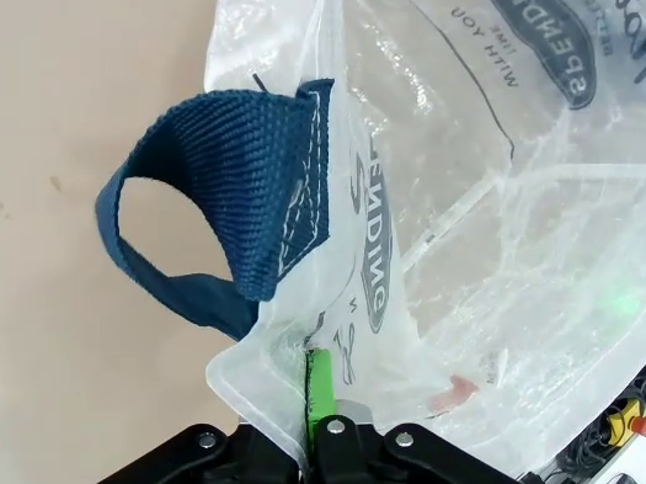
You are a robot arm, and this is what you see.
Check which of the spot at <0, 479> and the spot at <642, 387> is farther from the camera. -> The spot at <642, 387>.
Tell me if the spot at <80, 473> is nearer to the camera than 20cm. Return a boolean. -> False
Distance of the spot at <0, 309> from the lens in centimetres? -> Approximately 31.9cm.
Which is the more distant of the spot at <271, 176> and the spot at <1, 294>? -> The spot at <1, 294>.
